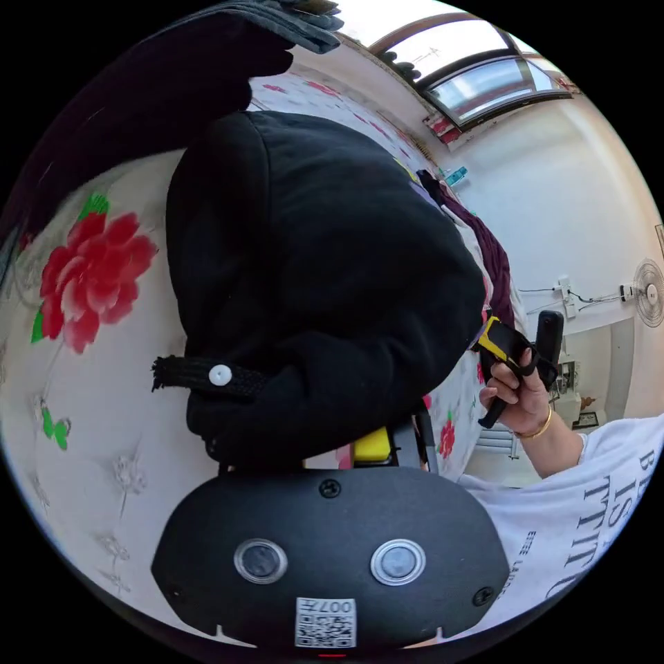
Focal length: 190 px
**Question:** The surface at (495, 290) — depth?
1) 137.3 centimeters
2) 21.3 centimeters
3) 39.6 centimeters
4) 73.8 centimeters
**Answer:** 4

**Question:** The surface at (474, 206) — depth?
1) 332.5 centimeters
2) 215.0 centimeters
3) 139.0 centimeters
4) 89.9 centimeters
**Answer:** 3

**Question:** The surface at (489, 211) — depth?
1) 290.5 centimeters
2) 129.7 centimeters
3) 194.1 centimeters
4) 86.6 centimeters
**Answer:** 2

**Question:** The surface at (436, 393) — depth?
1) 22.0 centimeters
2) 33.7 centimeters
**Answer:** 2

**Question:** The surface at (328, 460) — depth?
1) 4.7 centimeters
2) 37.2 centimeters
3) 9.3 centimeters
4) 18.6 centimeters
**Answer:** 4

